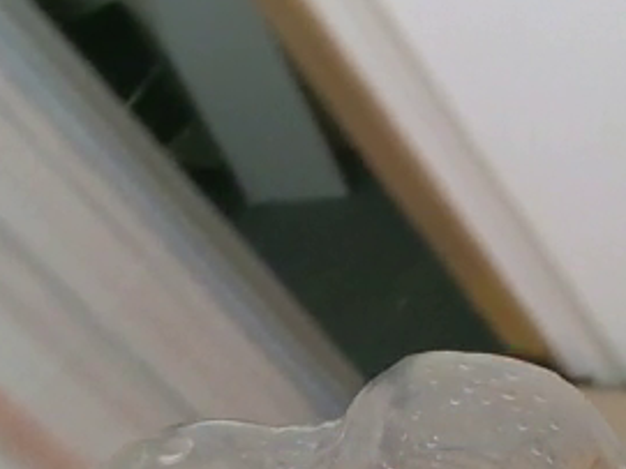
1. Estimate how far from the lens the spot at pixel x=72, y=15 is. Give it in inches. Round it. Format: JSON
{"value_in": 144}
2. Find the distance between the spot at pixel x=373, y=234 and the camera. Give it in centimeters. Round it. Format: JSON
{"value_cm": 306}
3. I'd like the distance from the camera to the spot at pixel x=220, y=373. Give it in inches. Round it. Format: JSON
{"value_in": 36}
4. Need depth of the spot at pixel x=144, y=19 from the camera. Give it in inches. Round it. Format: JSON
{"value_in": 140}
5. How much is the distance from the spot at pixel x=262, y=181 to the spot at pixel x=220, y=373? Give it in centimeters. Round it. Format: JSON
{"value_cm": 303}
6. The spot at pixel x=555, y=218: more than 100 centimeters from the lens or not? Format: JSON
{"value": false}
